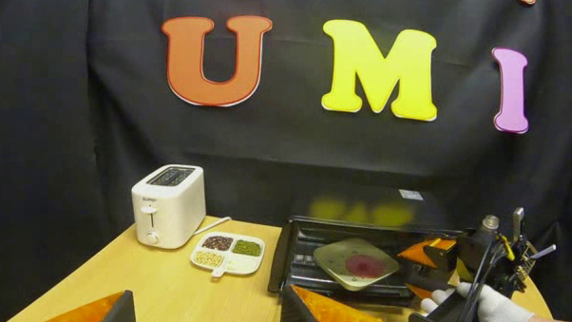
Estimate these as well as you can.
how far behind the toaster seen at column 167, row 205, depth-wise, is the spot at pixel column 365, row 128?
1. 19.7 cm
2. 5.9 cm
3. 10.8 cm
Answer: 1
Quick one: depth of the spot at pixel column 407, row 168?
1. 24.9 cm
2. 44.0 cm
3. 78.0 cm
Answer: 3
50 cm — is the spot at pixel column 338, row 59 closer than that to the camera?
1. No
2. Yes
Answer: 1
